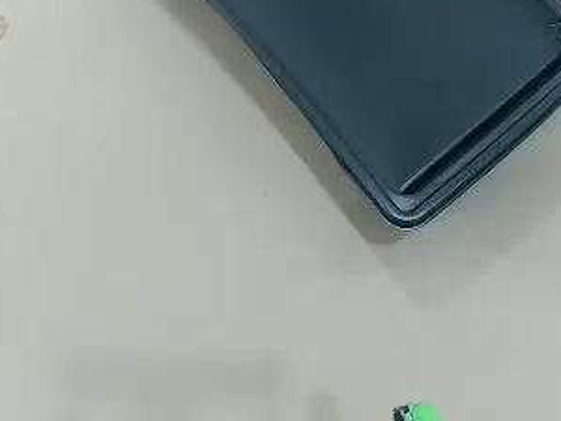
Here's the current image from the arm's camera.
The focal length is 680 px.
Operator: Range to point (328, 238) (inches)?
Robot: 10.0 in
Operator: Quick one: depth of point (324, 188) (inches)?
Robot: 10.1 in
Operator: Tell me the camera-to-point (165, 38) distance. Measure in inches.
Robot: 10.6 in
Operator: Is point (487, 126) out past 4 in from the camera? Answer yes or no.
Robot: yes
